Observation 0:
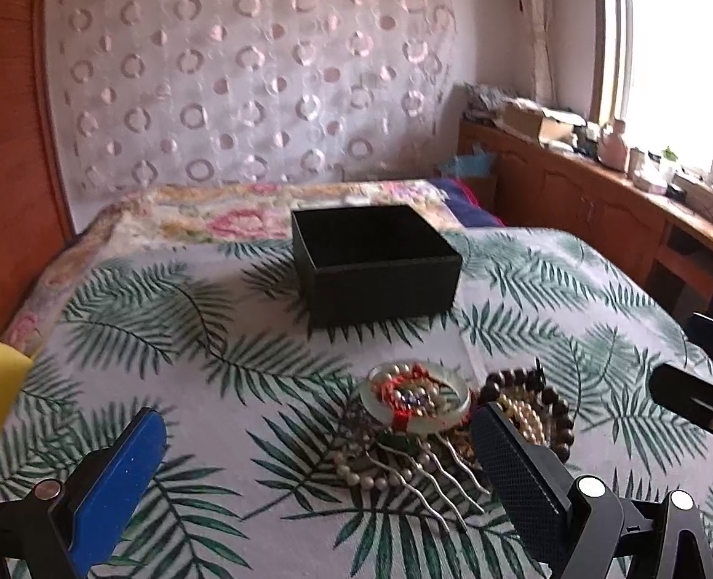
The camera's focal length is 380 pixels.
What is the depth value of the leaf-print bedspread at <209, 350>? 27.9 cm
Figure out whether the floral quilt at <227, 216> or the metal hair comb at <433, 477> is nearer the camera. The metal hair comb
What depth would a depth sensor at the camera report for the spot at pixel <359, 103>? 199.9 cm
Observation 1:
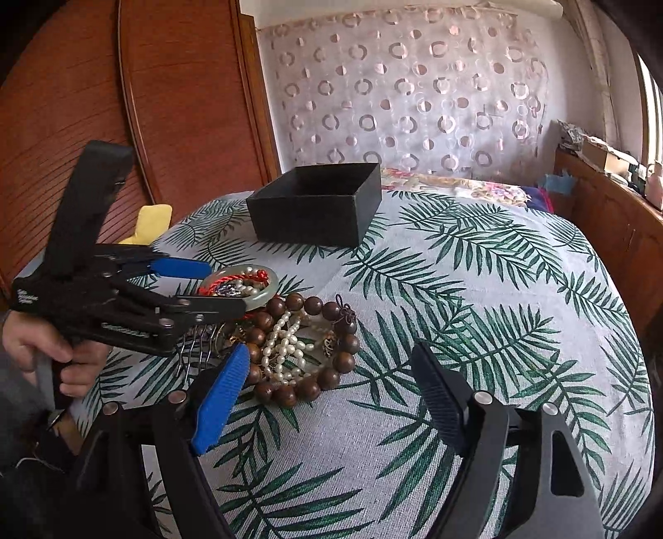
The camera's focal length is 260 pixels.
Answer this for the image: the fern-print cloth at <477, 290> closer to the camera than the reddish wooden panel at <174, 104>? Yep
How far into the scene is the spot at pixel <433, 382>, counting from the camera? 8.4 cm
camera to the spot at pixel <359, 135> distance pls 188.3 cm
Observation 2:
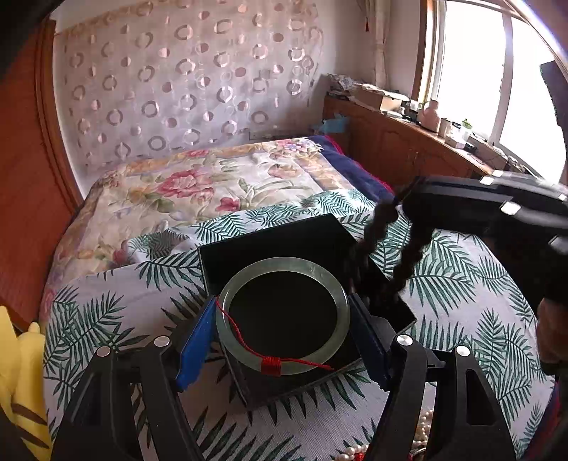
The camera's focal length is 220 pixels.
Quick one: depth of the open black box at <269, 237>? 18.6 cm
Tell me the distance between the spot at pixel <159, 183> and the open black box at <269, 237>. 94.3 cm
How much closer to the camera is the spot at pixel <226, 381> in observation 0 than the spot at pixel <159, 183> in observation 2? 63.2 cm
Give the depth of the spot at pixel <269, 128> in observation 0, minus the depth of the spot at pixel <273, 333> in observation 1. 178.5 cm
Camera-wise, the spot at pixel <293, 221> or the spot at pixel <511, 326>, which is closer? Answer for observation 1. The spot at pixel <511, 326>
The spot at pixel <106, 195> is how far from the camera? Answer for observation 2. 74.8 cm
